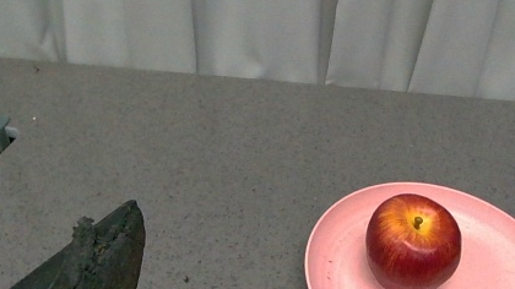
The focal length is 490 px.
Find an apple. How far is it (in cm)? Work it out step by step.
Position in the image: (412, 239)
Opposite edges: (367, 246), (460, 246)
Apparent size = 460 - 367 = 93 px
Actual size ≈ 7.5 cm
Depth = focal length · actual size / apparent size = 490 · 7.5 / 93 = 39.5 cm
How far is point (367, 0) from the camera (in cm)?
67.4
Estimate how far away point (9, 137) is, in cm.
61.2
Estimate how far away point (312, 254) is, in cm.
43.2
